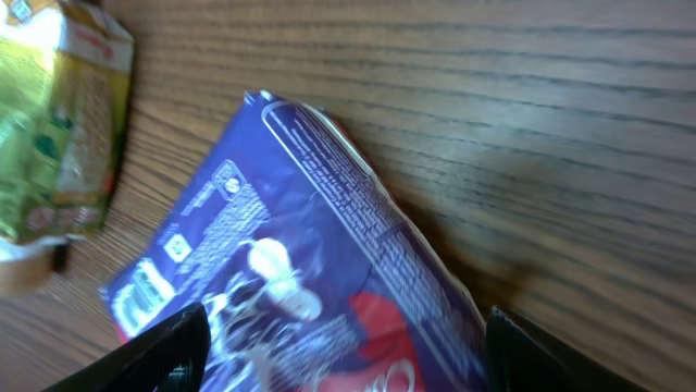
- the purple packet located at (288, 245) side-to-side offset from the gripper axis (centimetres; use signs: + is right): -1.7
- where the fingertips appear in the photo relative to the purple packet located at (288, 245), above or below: below
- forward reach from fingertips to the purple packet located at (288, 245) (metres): 0.019
